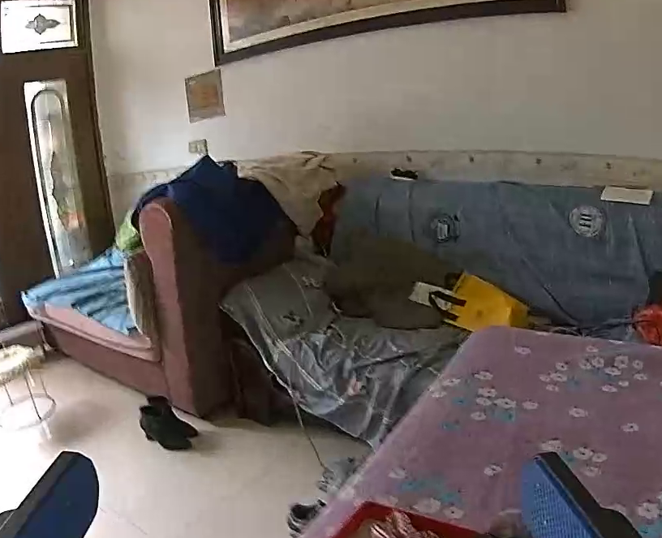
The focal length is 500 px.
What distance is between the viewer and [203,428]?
76.21 inches

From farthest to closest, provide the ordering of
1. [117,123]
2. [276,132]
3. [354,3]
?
[117,123], [276,132], [354,3]

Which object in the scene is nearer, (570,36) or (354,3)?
(570,36)

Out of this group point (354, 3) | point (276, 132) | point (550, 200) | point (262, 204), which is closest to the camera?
point (550, 200)

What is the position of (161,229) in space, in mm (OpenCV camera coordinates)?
(-614, -152, 1748)

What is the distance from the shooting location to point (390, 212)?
81.18 inches

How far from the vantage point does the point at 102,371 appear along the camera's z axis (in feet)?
7.899

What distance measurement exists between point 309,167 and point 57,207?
2143 millimetres

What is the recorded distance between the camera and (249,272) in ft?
6.529

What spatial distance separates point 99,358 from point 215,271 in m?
1.007

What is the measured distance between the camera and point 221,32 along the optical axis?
8.631 ft

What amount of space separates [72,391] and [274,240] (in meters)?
1.357

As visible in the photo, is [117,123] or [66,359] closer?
[66,359]

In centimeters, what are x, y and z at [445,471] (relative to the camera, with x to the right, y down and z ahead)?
(12.9, 22.2, 51.2)

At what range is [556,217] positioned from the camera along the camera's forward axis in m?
1.685

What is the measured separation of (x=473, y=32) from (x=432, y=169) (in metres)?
0.645

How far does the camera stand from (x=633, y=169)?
1.664 meters

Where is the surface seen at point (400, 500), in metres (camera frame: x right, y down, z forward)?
(0.073, 0.235, 0.469)

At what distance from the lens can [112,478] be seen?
164.0 cm

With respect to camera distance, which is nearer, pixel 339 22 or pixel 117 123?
pixel 339 22

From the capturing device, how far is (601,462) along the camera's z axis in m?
0.485

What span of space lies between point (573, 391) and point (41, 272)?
3511mm

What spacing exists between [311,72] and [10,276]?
2.422 m
